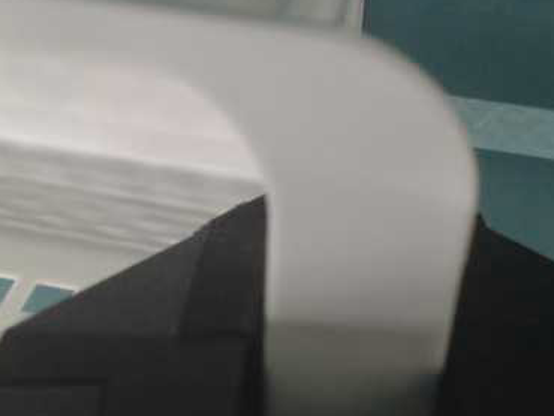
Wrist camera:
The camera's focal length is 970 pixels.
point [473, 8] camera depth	0.192 meters
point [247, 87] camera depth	0.086 meters
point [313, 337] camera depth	0.098 meters
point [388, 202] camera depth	0.090 meters
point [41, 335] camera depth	0.091 meters
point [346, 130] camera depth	0.087 meters
